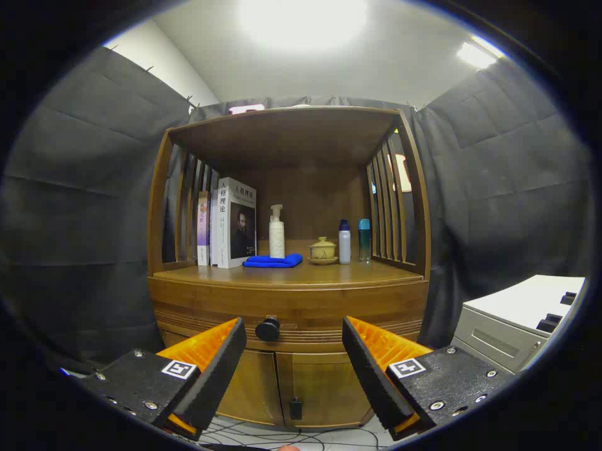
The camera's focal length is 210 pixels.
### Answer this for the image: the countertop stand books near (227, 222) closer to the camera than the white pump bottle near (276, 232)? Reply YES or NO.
YES

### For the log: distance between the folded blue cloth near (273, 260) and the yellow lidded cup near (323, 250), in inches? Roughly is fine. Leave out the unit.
5

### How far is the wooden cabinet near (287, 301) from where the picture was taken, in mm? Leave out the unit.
307

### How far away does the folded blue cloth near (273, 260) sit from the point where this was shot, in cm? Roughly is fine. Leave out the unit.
53

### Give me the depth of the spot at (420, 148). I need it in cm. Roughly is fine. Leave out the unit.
113

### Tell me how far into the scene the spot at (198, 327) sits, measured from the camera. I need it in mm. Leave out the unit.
307

